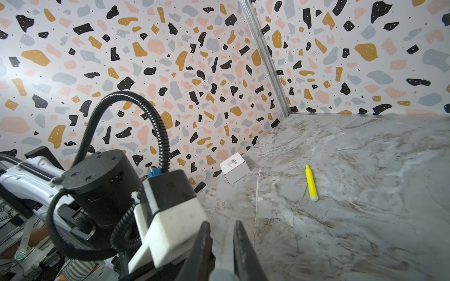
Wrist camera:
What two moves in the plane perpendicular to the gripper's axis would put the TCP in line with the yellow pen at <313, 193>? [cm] Right 21.8 centimetres and down 19.1 centimetres.
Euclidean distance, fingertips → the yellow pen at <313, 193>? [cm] About 36.6 centimetres.
